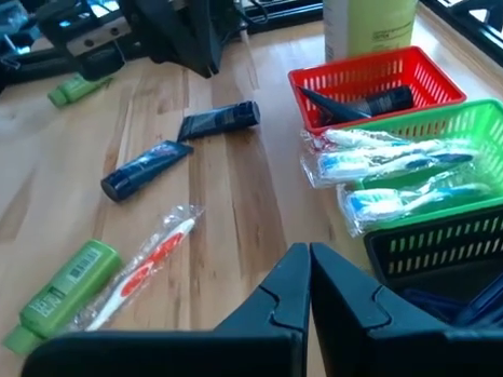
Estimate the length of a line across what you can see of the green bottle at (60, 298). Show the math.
Physical span ≈ 3.3 cm
Edges: (46, 285), (75, 313)
Span in the image = sqrt((75 - 46)^2 + (313 - 285)^2) = 40 px
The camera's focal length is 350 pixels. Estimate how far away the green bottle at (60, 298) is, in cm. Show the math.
Depth = focal length * physical span / span in the image = 350 * 3.3 / 40 = 28.9 cm
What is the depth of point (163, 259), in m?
0.312
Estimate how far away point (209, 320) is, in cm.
27.2
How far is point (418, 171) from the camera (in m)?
0.285
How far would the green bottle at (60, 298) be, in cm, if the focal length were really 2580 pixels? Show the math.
Depth = focal length * physical span / span in the image = 2580 * 3.3 / 40 = 212.8 cm
